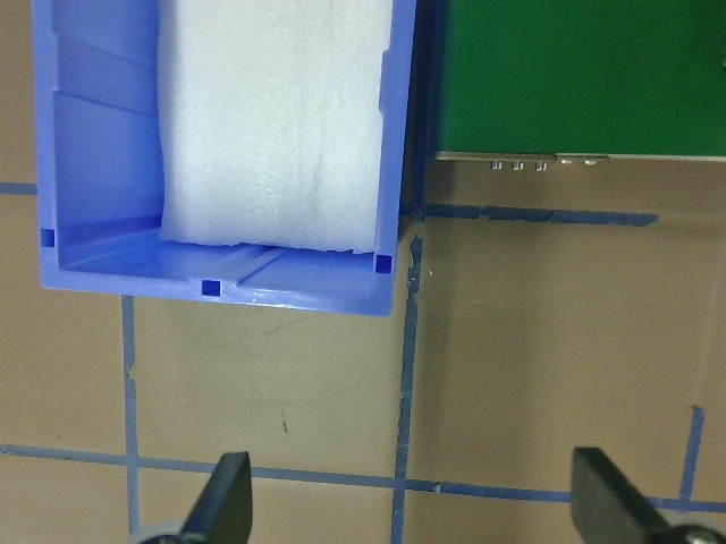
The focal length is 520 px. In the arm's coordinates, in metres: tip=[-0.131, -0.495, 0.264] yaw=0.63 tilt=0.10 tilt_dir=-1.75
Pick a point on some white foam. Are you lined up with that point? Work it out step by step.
White foam: pixel (270, 121)
Spot straight below the gripper: (405, 288)
Error right in the picture ≈ -0.100 m
Error up in the picture ≈ 0.129 m
Picture right, in the arm's axes = (cos(yaw), sin(yaw)) = (cos(0.63), sin(0.63)) = (0.808, 0.589)
Picture up, in the arm's axes = (-sin(yaw), cos(yaw)) = (-0.589, 0.808)
Move = error right * picture right + error up * picture up = -0.100 * (0.808, 0.589) + 0.129 * (-0.589, 0.808) = (-0.157, 0.045) m
Target = tip + move = (-0.131, -0.495) + (-0.157, 0.045) = (-0.288, -0.450) m
Length of the move = sqrt((-0.157)^2 + 0.045^2) = 0.163 m
Lined up (within 0.02 m)? 0.163 >= 0.02, so no
